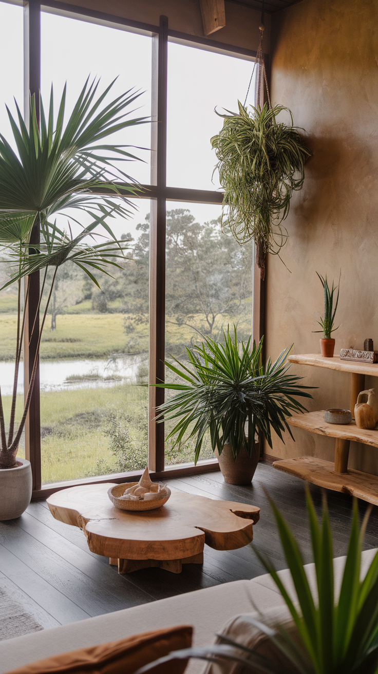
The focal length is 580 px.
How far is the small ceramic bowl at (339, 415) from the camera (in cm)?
383.2
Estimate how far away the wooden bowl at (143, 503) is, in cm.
281.4
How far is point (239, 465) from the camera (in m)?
4.10
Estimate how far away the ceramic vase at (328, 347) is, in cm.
396.7
